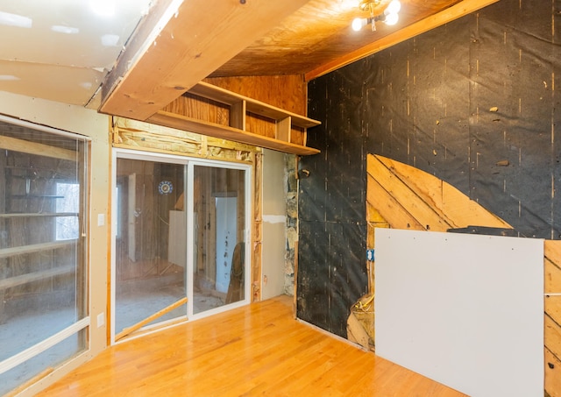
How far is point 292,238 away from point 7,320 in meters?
3.37

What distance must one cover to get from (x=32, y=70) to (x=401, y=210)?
2922 millimetres

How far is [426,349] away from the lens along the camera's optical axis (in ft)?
7.76

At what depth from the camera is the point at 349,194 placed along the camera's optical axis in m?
2.91

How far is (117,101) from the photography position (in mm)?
1758

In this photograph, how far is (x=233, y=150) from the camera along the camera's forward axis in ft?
12.9

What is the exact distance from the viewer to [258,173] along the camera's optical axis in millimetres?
4250

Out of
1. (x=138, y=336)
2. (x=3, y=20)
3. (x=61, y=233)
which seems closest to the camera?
(x=3, y=20)

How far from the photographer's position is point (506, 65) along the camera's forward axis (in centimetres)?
200

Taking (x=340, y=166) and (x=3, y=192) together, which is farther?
(x=340, y=166)

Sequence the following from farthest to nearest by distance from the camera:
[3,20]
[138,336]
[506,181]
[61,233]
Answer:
[138,336], [61,233], [506,181], [3,20]

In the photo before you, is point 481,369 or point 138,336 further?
point 138,336

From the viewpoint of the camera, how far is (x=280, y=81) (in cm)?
319

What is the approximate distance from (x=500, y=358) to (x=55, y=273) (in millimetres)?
3642

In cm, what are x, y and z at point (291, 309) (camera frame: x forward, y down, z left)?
(388, 156, -15)

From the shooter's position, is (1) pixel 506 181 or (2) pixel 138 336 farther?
(2) pixel 138 336

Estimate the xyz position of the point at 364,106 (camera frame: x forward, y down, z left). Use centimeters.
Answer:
(280, -93, -85)

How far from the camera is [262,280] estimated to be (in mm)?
4293

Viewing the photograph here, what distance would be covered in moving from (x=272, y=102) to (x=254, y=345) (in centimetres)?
260

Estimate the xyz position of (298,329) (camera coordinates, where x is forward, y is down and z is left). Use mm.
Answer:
(3240, 1545, -211)

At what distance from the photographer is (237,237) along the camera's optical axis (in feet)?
13.6

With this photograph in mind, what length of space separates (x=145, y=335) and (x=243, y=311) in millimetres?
1240

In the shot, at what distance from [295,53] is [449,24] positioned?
131 centimetres
